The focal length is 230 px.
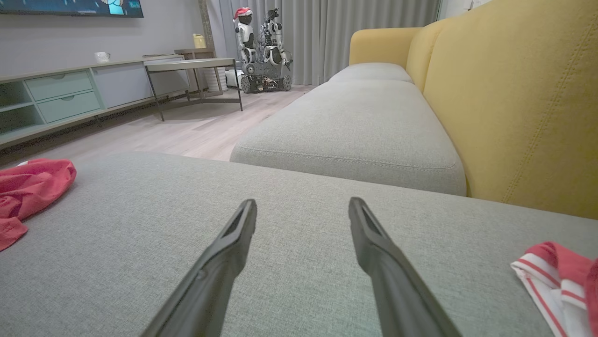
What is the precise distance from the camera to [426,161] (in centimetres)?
46.8

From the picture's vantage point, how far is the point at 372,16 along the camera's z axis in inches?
114.73

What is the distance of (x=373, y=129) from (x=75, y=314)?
1.887 ft

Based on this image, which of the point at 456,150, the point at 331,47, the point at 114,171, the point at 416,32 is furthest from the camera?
the point at 331,47

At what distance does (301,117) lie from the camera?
65.3cm

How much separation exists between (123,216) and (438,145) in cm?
59.1

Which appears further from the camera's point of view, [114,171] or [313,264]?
[114,171]

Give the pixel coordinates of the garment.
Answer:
(27, 187)

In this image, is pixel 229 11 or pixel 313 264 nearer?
pixel 313 264

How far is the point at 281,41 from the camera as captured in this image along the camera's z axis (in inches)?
119.37

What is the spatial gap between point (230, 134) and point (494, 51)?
5.006 feet

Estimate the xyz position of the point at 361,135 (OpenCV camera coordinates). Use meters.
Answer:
(0.144, -0.120, 0.534)

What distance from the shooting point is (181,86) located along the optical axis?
253.8 cm

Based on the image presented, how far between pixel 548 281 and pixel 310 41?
12.389 feet

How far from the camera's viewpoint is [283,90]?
10.431ft

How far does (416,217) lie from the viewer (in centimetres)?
25.2

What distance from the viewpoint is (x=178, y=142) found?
1570 mm

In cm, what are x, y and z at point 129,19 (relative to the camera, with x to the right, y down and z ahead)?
(-167.9, -165.9, 217.5)
